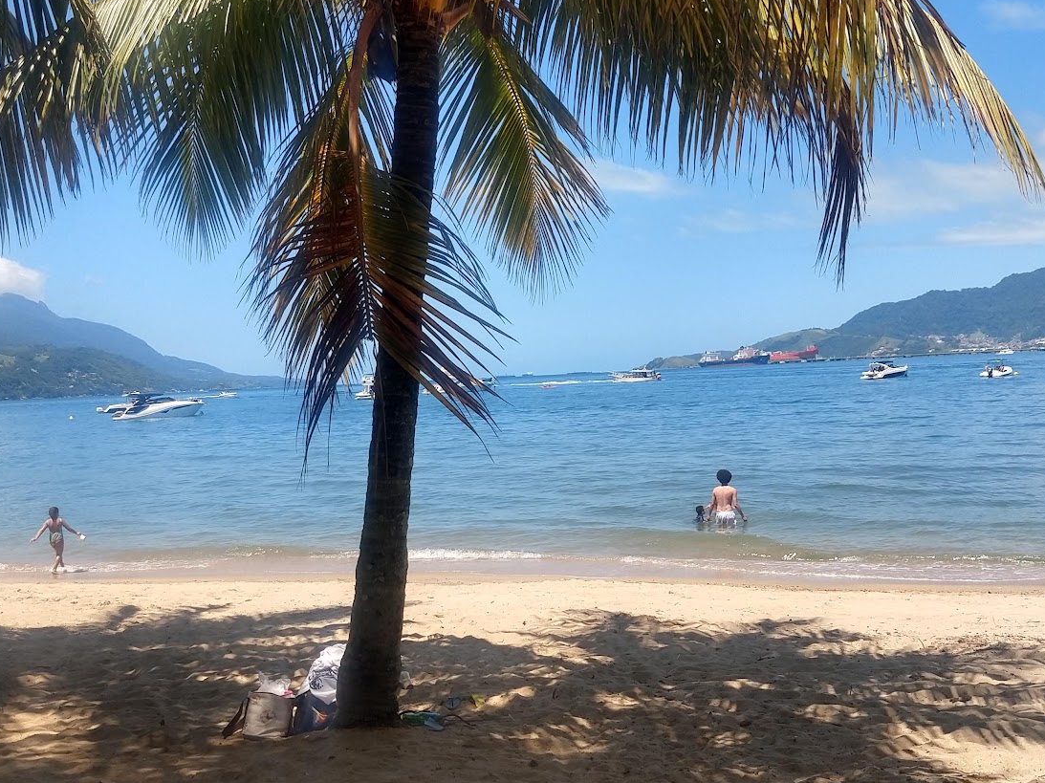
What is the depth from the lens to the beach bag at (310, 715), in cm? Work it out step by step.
Edge pixels: (293, 713), (335, 713)
Real size across the view ≈ 22.8 cm
Size in pixels = 335 - 293 = 42 px
Focal length ≈ 950 px
Distance from the camera = focal length × real size / size in pixels = 950 × 22.8 / 42 = 515.7 cm
